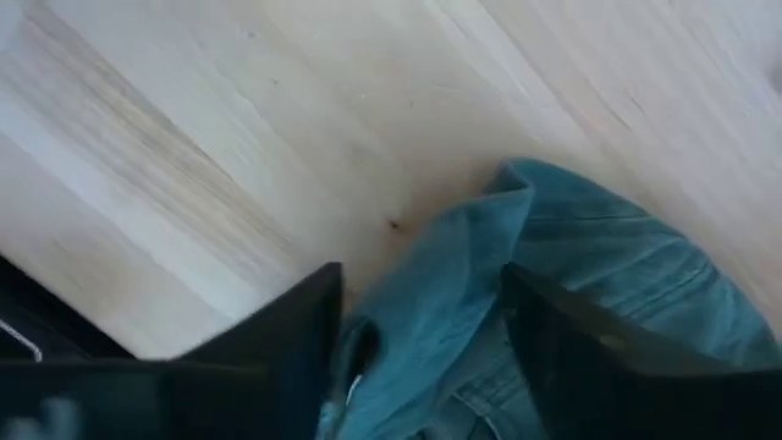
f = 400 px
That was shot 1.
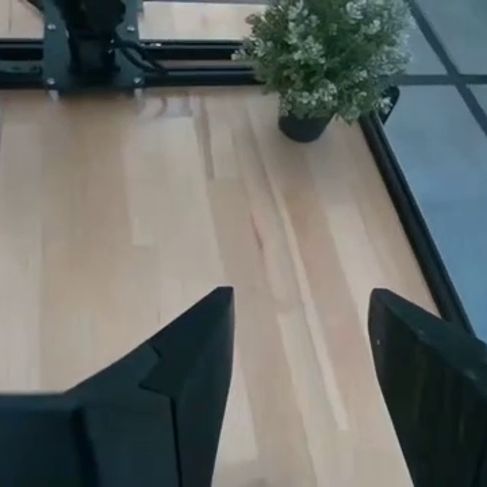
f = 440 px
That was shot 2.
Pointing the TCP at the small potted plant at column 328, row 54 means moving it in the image up.
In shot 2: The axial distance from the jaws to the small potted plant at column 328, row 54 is 405 mm.
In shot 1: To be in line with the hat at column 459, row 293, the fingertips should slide 9 mm right.
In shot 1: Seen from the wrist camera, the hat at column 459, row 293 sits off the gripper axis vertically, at 5 mm down.
